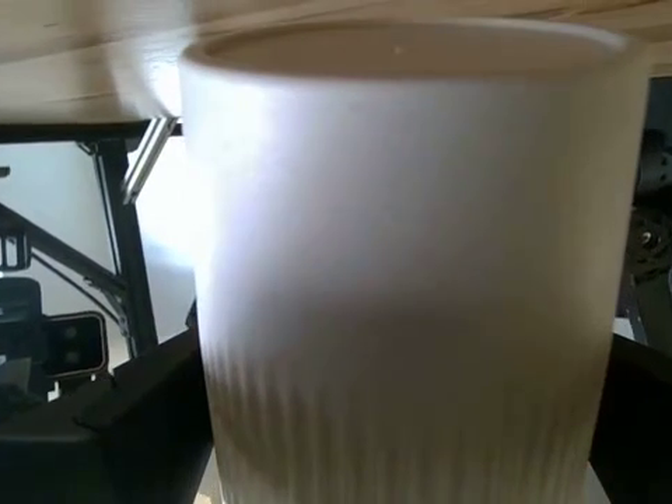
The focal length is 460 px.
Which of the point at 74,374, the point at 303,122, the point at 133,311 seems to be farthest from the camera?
the point at 133,311

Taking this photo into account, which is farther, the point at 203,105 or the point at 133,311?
the point at 133,311

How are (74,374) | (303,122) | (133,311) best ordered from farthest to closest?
1. (133,311)
2. (74,374)
3. (303,122)

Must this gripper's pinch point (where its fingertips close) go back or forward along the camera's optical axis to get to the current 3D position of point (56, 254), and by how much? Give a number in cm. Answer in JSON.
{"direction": "forward", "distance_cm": 48.3}

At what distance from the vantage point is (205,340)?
0.249ft

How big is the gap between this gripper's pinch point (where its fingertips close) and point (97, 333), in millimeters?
333

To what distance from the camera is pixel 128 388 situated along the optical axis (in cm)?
6.9

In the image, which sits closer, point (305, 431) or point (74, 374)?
point (305, 431)

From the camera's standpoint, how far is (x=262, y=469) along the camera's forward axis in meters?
0.073

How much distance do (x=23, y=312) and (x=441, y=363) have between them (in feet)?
1.199

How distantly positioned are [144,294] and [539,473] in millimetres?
708

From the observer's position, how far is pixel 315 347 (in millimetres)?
63

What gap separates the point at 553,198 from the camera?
0.184 feet

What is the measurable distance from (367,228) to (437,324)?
1.6 cm

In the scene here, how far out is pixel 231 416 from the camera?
74 millimetres

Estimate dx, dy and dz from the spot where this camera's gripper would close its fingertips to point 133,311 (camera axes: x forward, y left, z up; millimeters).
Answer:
(586, 320, -71)

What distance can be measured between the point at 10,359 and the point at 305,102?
351 mm

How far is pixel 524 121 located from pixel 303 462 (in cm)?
5.8

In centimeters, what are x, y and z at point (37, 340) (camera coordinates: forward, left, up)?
(33.4, 21.5, -6.4)

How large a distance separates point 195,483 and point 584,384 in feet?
0.232

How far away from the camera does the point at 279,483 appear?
7.1 centimetres

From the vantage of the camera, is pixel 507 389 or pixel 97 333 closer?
pixel 507 389

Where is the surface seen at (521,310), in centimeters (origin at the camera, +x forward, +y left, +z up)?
(6.0, -2.5, -0.8)

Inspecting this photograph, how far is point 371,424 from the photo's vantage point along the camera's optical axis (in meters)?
0.065

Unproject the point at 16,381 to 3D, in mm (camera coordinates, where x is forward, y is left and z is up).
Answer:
(313, 216, -88)

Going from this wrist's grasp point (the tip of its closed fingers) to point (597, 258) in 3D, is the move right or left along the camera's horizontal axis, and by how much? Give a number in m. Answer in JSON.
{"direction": "right", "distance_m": 0.022}

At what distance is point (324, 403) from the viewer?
6.6 cm
